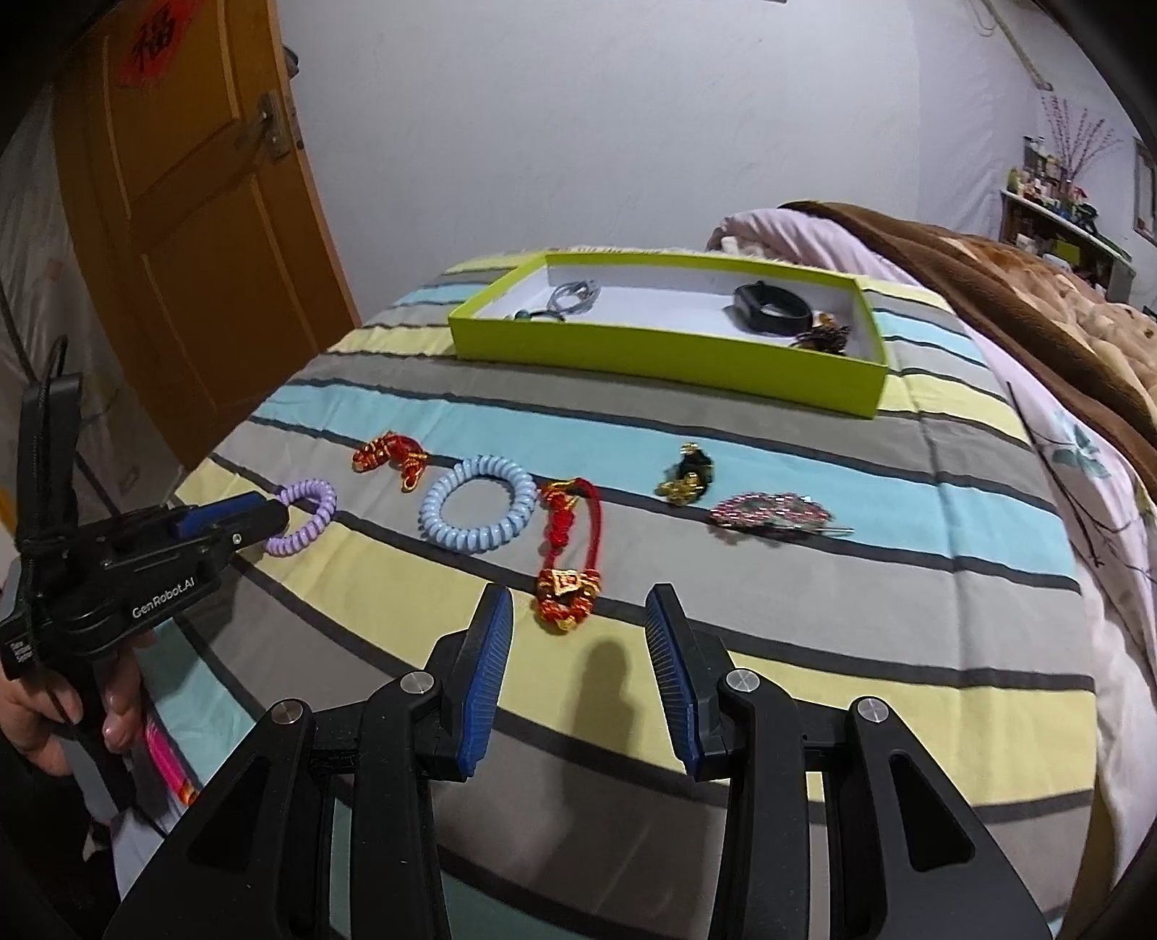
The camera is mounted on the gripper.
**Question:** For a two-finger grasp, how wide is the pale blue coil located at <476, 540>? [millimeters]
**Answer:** approx. 51 mm

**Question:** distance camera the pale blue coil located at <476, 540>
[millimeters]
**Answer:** approx. 180 mm

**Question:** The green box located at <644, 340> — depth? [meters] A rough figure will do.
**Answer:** approx. 0.24 m

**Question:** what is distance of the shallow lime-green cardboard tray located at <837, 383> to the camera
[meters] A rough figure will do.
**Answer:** approx. 0.20 m

